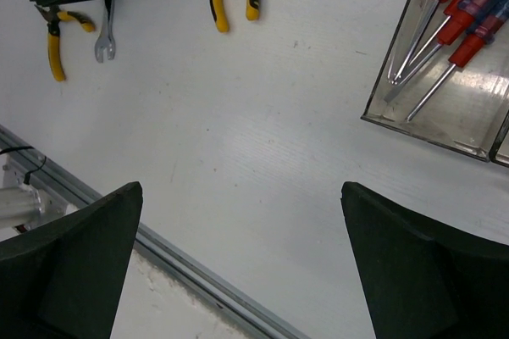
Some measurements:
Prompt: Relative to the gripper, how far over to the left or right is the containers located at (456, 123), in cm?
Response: Right 16.5 centimetres.

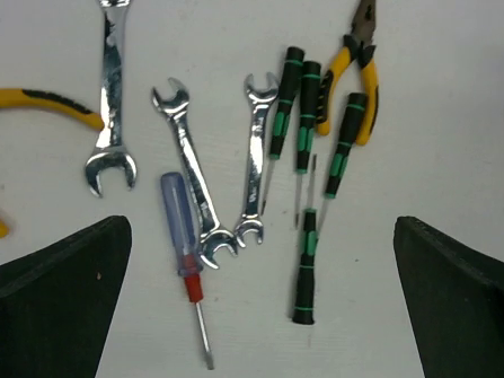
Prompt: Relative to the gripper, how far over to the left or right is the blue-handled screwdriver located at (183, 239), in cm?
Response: Left 6.8 centimetres.

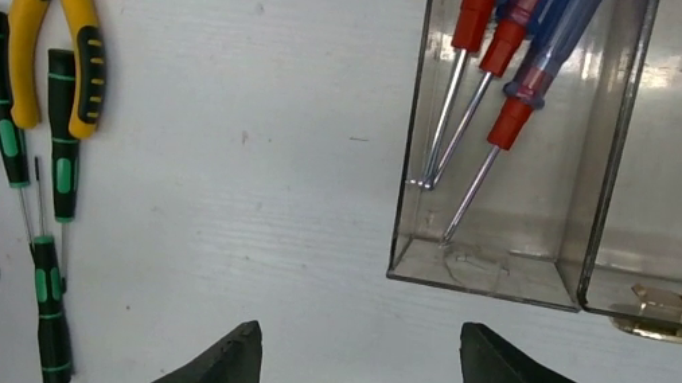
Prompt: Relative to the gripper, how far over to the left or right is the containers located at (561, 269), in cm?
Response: Right 9.7 centimetres.

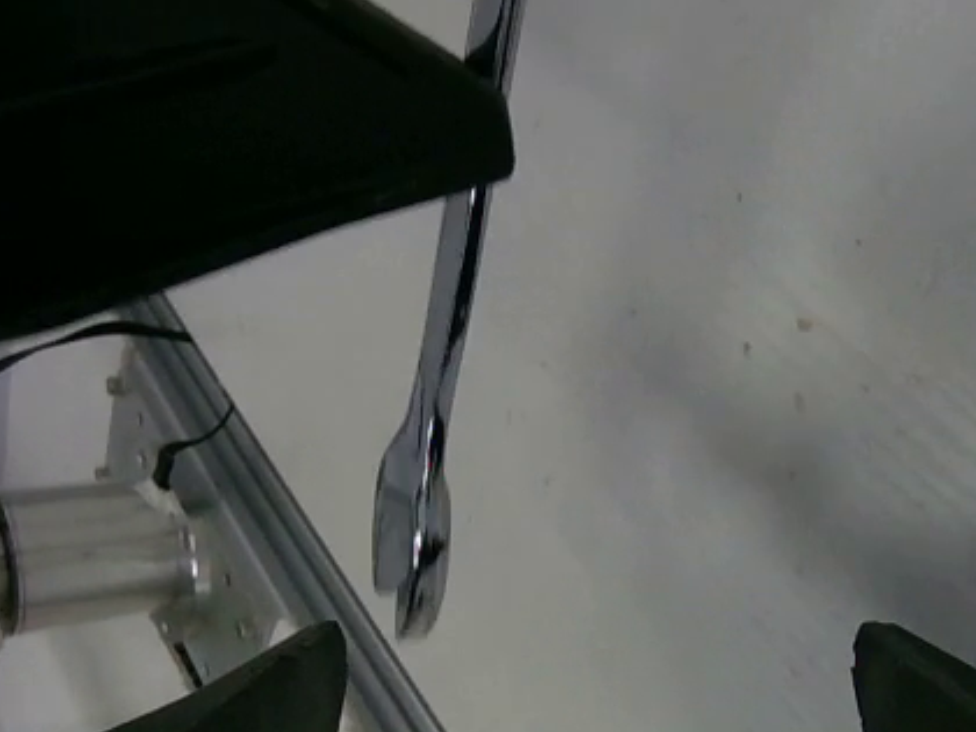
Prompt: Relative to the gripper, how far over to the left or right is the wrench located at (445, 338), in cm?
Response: Left 2.8 centimetres.

